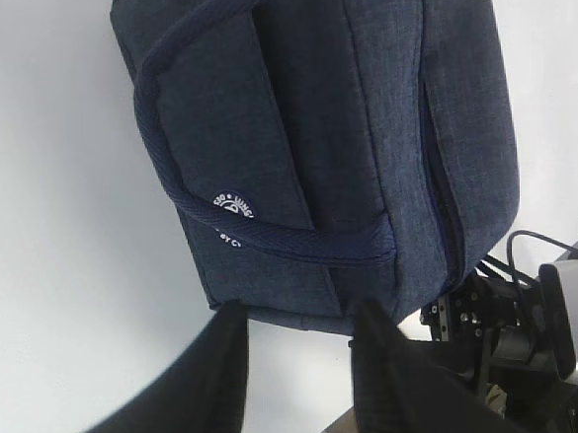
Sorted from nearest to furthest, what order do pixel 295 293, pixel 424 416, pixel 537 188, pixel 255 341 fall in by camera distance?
pixel 424 416
pixel 295 293
pixel 255 341
pixel 537 188

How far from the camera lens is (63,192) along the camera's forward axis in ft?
0.975

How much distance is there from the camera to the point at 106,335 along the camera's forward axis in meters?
0.310

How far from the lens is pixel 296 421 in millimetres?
395

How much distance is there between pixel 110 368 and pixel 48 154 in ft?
0.452

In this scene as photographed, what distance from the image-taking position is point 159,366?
0.330 meters

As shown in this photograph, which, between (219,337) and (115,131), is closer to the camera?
(219,337)

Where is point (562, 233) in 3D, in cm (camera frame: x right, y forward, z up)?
(36.7, 65.6, -2.2)

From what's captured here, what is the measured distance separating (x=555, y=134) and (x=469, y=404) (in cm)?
67.8

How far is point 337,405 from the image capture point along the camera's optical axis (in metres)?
0.420

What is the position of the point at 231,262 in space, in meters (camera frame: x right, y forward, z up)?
(-0.034, 0.289, -0.028)

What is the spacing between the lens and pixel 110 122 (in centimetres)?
31.3

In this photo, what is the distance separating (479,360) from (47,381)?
0.830 ft

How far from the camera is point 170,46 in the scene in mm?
203

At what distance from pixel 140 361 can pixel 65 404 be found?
48 mm

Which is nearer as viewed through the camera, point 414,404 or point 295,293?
point 414,404

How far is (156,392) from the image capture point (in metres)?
0.079

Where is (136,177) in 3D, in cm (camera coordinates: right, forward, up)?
(-10.1, 32.2, 2.6)

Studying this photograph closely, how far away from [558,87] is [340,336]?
48.8 centimetres

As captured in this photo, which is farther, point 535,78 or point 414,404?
point 535,78

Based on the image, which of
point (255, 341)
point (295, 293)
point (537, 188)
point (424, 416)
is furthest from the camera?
point (537, 188)

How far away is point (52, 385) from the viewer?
0.292 meters

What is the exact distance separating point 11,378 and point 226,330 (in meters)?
0.241
